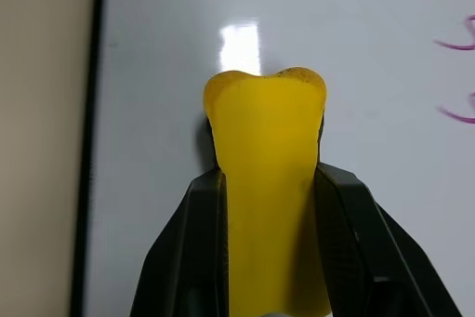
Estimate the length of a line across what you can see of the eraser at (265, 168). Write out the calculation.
Physical size ≈ 6.1 cm
Endpoints: (264, 76), (269, 313)
Size in pixels = sqrt((269 - 264)^2 + (313 - 76)^2) = 237 px
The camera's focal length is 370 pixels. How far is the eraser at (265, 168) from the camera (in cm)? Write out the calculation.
Distance from the camera = focal length * physical size / size in pixels = 370 * 6.1 / 237 = 9.5 cm
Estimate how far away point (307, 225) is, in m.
0.10
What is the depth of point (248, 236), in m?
0.09
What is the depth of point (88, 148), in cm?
11.9
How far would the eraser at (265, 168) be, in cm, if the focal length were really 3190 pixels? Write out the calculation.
Distance from the camera = focal length * physical size / size in pixels = 3190 * 6.1 / 237 = 82.1 cm
